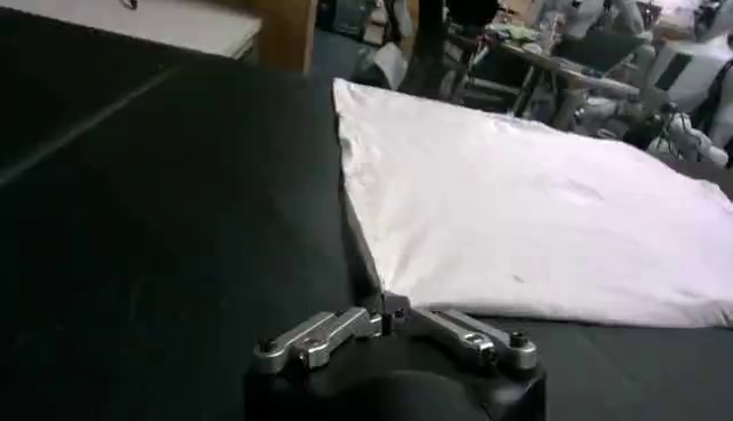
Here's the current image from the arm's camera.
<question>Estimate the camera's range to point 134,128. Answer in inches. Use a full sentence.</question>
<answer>Point 134,128 has a depth from the camera of 13.6 inches.</answer>
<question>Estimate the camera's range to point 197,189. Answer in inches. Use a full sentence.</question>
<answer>Point 197,189 has a depth from the camera of 11.5 inches.</answer>
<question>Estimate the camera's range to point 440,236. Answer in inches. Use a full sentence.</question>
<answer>Point 440,236 has a depth from the camera of 12.1 inches.</answer>
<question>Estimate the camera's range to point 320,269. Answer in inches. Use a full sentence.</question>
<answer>Point 320,269 has a depth from the camera of 9.8 inches.</answer>
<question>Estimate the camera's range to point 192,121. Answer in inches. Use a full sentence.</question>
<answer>Point 192,121 has a depth from the camera of 15.1 inches.</answer>
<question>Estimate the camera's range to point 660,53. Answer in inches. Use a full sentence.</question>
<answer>Point 660,53 has a depth from the camera of 72.1 inches.</answer>
